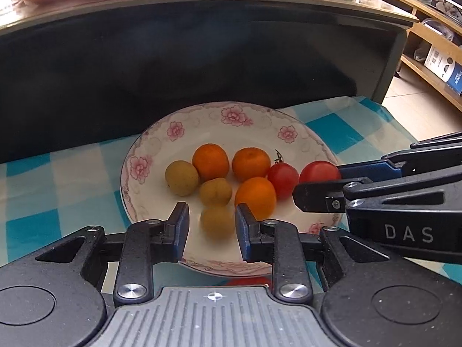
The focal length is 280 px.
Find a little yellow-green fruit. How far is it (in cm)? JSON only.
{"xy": [181, 175], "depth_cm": 22.2}
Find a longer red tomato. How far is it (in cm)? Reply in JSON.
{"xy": [318, 170], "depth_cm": 16.7}
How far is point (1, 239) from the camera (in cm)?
18.0
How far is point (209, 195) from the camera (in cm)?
21.4
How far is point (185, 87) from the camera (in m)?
0.269
